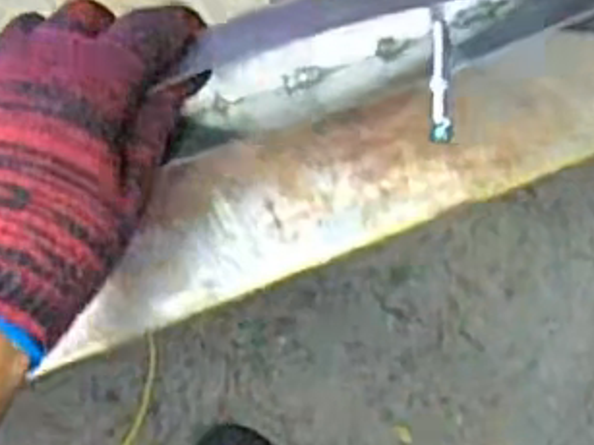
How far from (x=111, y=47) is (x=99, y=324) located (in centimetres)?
21.7

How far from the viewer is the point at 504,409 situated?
4.298 ft

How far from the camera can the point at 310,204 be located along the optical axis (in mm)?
568

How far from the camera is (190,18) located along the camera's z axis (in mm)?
447

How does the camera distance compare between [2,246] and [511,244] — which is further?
[511,244]

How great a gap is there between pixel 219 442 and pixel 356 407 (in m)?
0.163

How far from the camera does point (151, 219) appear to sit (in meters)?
0.580

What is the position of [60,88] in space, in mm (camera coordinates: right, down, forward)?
(-84, -48, 395)

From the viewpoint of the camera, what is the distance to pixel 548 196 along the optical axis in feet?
4.258

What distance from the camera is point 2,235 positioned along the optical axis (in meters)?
0.382

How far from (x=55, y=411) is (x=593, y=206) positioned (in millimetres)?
657

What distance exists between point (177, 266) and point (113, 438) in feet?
2.581

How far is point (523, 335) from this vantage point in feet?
4.275

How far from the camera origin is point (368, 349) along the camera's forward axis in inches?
51.79

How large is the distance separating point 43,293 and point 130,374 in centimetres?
95.3

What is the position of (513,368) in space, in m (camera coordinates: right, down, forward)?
(0.244, 0.165, 1.299)

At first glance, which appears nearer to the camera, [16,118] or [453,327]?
[16,118]

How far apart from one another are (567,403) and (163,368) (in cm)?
46.2

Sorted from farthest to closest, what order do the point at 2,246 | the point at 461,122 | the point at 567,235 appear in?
the point at 567,235
the point at 461,122
the point at 2,246

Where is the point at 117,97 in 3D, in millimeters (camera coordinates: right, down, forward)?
(-65, -45, 402)

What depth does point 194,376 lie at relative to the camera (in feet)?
4.336

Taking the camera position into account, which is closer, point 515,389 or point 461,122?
point 461,122

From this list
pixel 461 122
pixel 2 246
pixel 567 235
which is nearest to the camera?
pixel 2 246
